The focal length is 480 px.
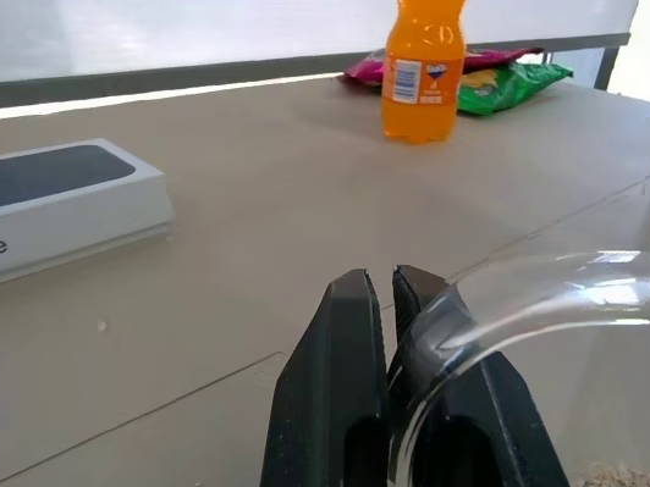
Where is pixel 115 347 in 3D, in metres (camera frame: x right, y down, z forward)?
(-0.075, 0.037, 0.172)

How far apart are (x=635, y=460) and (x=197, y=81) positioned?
629 mm

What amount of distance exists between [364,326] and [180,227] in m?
0.198

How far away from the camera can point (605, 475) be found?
122 mm

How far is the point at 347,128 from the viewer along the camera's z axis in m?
0.421

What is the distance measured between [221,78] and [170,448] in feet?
1.960

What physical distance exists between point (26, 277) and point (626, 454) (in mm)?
230

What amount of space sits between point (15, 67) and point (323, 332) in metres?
0.604

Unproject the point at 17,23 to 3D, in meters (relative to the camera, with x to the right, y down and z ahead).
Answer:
(-0.328, -0.235, 0.518)

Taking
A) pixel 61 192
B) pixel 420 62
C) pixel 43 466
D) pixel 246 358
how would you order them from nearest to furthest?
pixel 43 466, pixel 246 358, pixel 61 192, pixel 420 62

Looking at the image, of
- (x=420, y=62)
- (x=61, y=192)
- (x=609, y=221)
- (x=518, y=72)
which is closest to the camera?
(x=61, y=192)

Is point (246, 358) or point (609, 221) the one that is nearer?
point (246, 358)

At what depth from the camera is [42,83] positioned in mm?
543

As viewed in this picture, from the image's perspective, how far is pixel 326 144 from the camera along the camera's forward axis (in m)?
0.381

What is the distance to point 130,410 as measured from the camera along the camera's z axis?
14.5cm

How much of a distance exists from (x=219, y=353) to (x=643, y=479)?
0.132 m

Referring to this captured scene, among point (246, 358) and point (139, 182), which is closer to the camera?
point (246, 358)

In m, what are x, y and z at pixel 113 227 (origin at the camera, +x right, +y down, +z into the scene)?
(-0.100, -0.007, 0.227)

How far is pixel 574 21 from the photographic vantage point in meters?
1.068

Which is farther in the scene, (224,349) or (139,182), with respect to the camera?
(139,182)

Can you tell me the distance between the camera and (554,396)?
0.482 feet

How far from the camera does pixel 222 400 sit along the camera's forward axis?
0.150 meters

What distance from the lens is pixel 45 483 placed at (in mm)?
122
